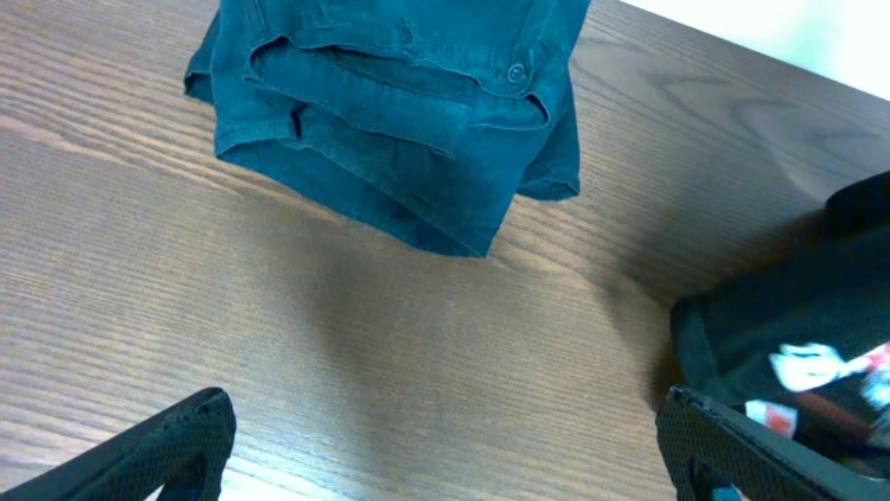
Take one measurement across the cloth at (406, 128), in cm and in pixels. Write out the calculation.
Physical size ≈ 28.4 cm
Edge pixels: (216, 128), (576, 128)
Size in pixels = 576 − 216 = 360 px
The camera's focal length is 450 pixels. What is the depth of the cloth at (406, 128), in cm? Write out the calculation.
Distance = focal length × physical size / size in pixels = 450 × 28.4 / 360 = 35.5 cm
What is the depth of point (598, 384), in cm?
34.6
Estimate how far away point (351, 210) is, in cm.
34.3
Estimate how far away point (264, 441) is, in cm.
28.4
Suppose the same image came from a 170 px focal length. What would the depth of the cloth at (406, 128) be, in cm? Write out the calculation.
Distance = focal length × physical size / size in pixels = 170 × 28.4 / 360 = 13.4 cm
